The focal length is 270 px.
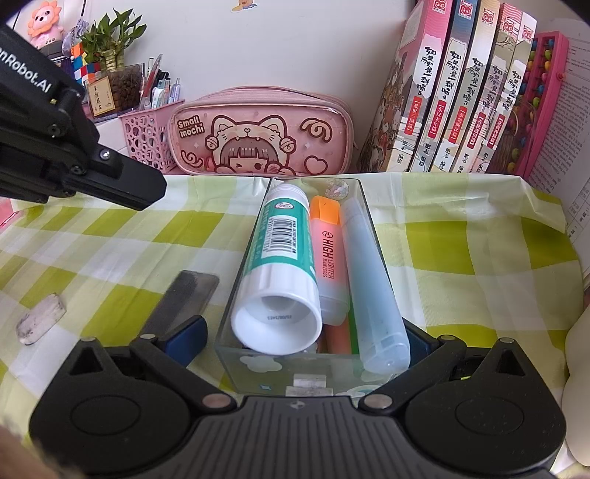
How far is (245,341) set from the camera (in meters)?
0.090

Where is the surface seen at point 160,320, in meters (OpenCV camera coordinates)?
(-0.083, 0.039, 0.150)

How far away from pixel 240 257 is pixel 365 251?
0.361 feet

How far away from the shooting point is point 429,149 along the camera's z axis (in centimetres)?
18.6

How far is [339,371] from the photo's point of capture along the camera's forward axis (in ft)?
0.318

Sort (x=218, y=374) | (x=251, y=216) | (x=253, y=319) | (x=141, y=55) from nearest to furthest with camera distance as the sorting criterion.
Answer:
(x=253, y=319) → (x=218, y=374) → (x=251, y=216) → (x=141, y=55)

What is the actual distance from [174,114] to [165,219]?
0.137 m

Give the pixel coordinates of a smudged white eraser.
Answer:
[40, 319]

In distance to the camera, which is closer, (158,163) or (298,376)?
(298,376)

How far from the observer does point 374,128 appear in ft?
0.980

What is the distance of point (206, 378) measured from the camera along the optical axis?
12.8cm

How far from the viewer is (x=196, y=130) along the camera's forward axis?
0.285 m

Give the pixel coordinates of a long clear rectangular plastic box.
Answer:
[295,371]

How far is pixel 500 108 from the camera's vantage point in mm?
147

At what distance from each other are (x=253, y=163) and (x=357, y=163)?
13.9 centimetres

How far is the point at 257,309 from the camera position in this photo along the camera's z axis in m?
0.085

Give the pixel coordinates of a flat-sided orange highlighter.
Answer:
(328, 251)

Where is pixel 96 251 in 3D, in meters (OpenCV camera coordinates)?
(-0.194, -0.005, 0.213)

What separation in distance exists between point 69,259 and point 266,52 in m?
0.342

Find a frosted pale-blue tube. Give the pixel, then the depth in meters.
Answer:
[369, 280], 0.110 meters

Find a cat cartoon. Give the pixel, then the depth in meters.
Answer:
(258, 140), 0.284 meters

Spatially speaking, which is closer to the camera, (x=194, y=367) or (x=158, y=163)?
(x=194, y=367)
